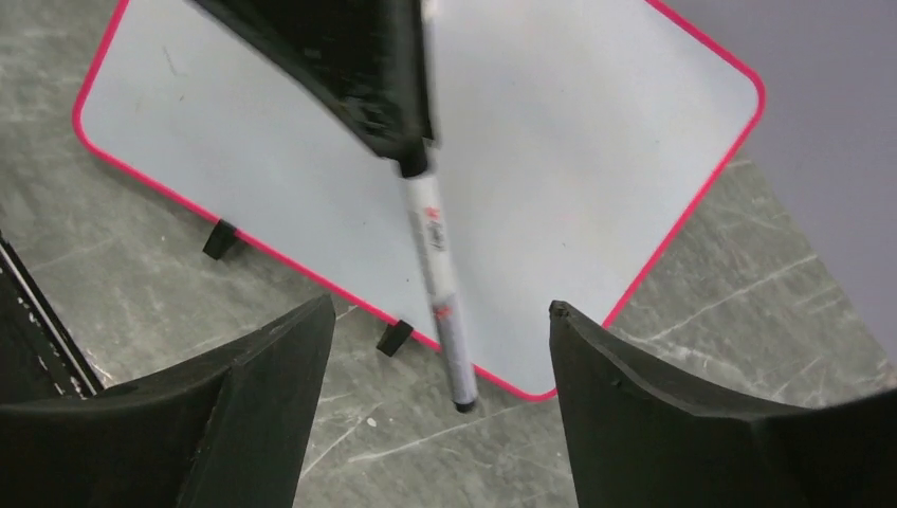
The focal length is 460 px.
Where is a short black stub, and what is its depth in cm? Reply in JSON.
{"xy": [222, 237], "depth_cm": 33.4}
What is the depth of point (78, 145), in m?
0.344
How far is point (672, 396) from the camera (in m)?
0.075
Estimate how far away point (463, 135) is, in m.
0.328
